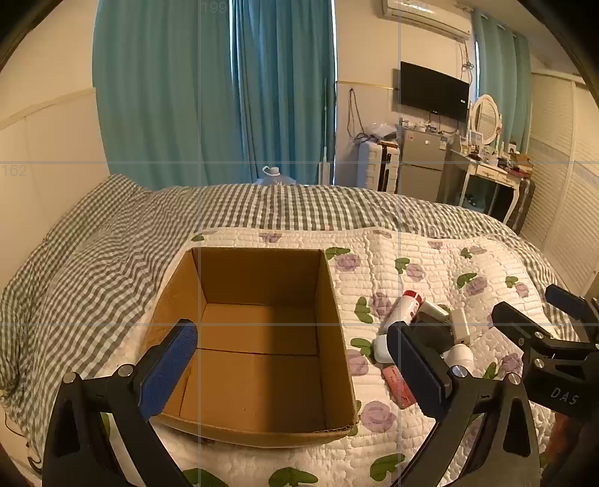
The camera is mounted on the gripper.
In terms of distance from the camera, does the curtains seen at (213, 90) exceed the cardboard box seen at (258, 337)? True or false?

True.

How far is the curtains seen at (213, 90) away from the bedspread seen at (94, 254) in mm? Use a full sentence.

Going straight from the curtains seen at (213, 90) to the bedspread seen at (94, 254) covers 1585 millimeters.

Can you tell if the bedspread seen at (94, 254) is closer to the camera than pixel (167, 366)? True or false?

False.

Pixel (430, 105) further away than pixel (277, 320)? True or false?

True.

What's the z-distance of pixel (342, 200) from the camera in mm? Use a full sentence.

The estimated depth of pixel (342, 200) from the camera is 531 millimeters.

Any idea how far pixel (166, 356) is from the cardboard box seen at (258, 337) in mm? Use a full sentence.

The real-world distance between pixel (166, 356) and the cardboard box seen at (258, 337) is approximately 233 millimeters.

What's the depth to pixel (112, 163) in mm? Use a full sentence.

Pixel (112, 163) appears at a camera distance of 725 millimeters.

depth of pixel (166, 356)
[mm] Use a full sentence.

Seen from the camera, pixel (166, 356) lies at a depth of 79 millimeters.

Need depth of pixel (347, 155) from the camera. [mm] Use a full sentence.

The range from the camera to pixel (347, 155) is 1968 millimeters.

